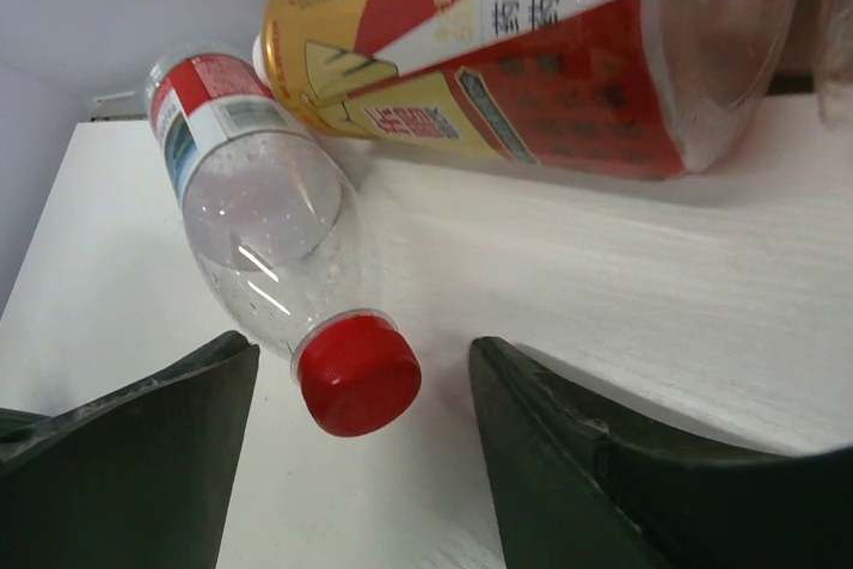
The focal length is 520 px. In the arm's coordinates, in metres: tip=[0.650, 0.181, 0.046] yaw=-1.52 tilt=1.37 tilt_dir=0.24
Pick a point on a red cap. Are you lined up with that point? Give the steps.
Red cap: pixel (357, 366)
Spot straight below the gripper: (361, 343)
Error right in the picture ≈ 0.023 m
Error up in the picture ≈ -0.016 m
Picture right, in the arm's axes = (cos(yaw), sin(yaw)) = (cos(-1.52), sin(-1.52)) = (0.051, -0.999)
Picture up, in the arm's axes = (-sin(yaw), cos(yaw)) = (0.999, 0.051)
Move = error right × picture right + error up × picture up = 0.023 × (0.051, -0.999) + (-0.016) × (0.999, 0.051) = (-0.015, -0.024) m
Goal = tip + move = (0.650, 0.181) + (-0.015, -0.024) = (0.635, 0.157) m
Length of the move = √((-0.015)² + (-0.024)²) = 0.028 m
Lined up (within 0.02 m)? 0.028 ≥ 0.02, so no
